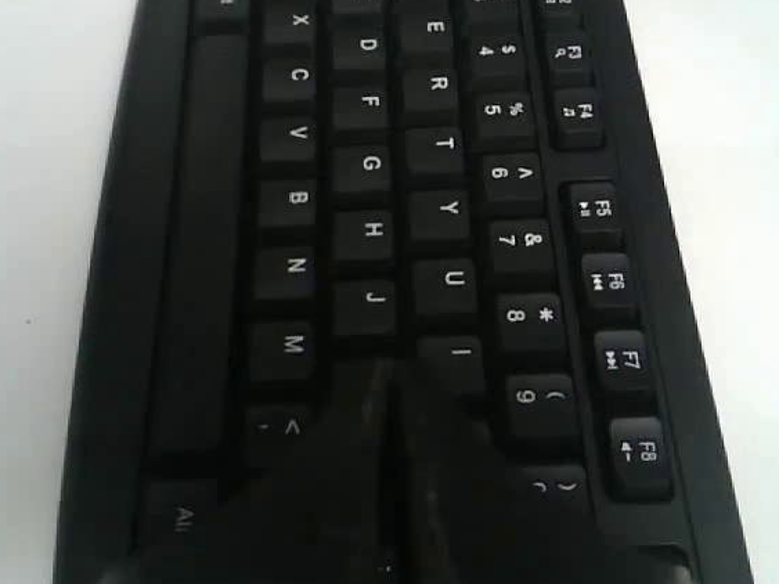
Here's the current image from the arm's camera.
The approach-axis offset between the TCP and the keyboard near <368, 168> is 7.0 centimetres.
Relative to the jaws, the side-to-side position of the keyboard near <368, 168> is 0.4 centimetres left.
Seen from the wrist camera, the keyboard near <368, 168> sits off the gripper axis vertically, at 3.3 centimetres up.
